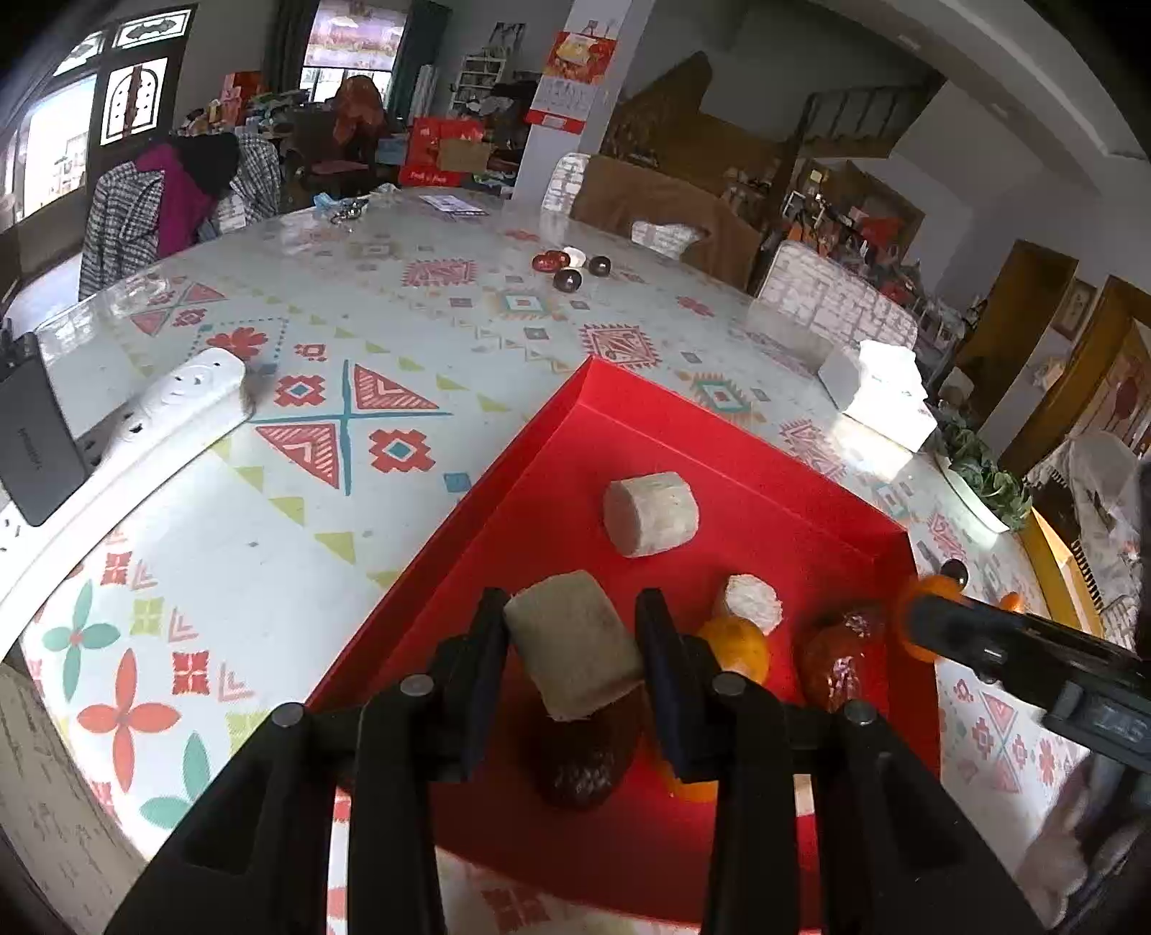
Prompt: Can you tell whether the white chunk at (649, 514) is broader than 60 millimetres?
A: No
B: Yes
Response: A

Prompt: The dark round fruit at (569, 280) or the white power strip at (198, 403), farther from camera?
A: the dark round fruit
B: the white power strip
Response: A

